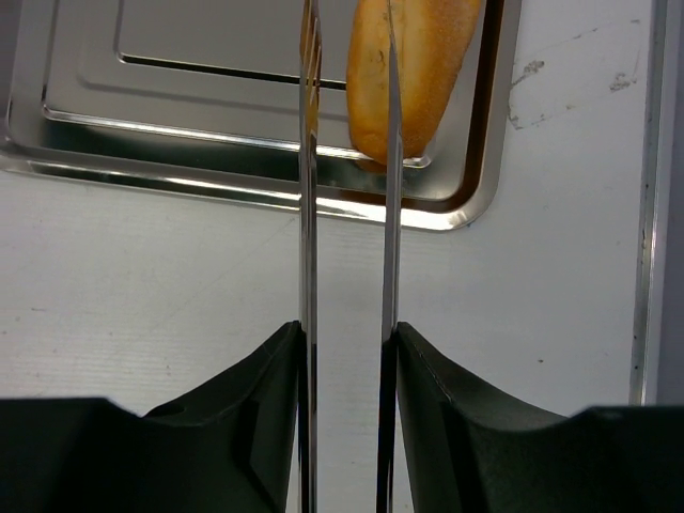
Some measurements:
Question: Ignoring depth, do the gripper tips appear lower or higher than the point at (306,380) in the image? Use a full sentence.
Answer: The gripper tips are higher in the image.

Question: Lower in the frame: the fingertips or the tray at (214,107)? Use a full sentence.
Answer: In the frame, the fingertips appear lower than the tray at (214,107).

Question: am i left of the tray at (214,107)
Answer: no

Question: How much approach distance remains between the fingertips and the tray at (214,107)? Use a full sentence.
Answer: Along the gripper's pointing direction, the tray at (214,107) lies ahead of the fingertips by 0.172 m.

